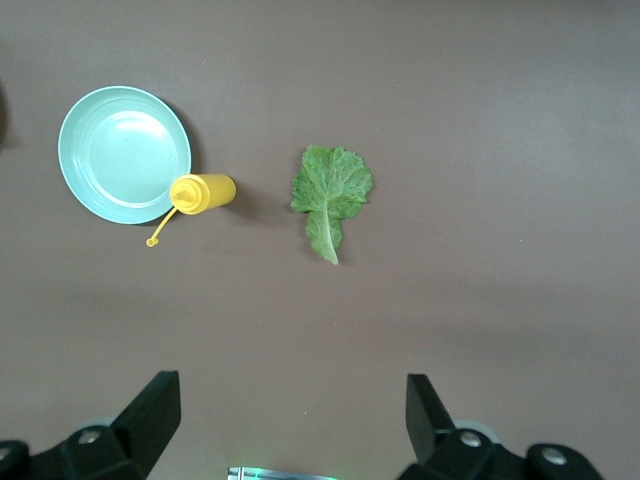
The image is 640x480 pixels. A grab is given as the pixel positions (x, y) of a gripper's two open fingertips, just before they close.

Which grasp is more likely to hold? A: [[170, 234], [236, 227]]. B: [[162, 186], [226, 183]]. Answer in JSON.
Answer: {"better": "B", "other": "misses"}

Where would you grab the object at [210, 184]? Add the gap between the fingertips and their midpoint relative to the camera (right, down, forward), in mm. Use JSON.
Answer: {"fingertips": [[189, 166], [201, 220]], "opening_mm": 67, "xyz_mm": [-154, -58, 470]}

